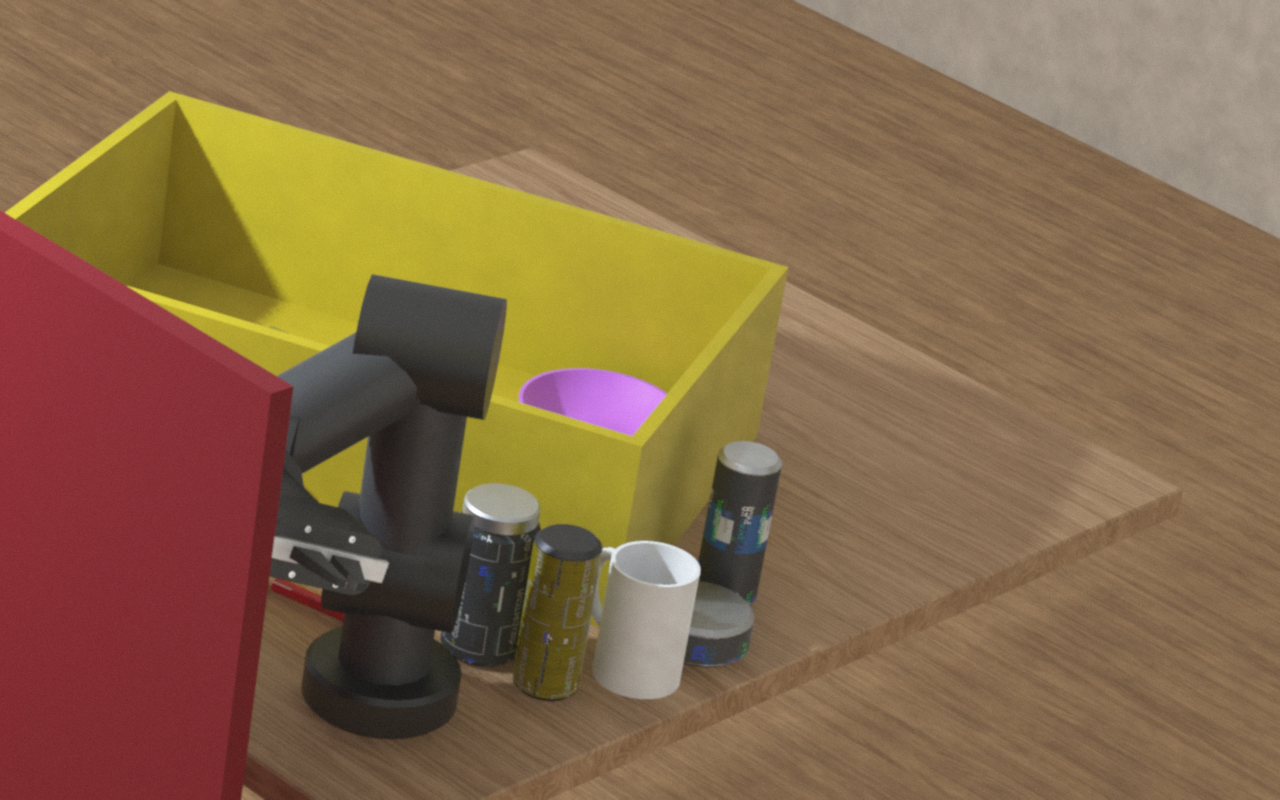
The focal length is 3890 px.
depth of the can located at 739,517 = 3.17 m
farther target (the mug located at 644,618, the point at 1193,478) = the point at 1193,478
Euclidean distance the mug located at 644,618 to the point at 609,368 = 0.51 m
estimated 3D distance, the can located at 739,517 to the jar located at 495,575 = 0.24 m
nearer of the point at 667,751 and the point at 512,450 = the point at 512,450
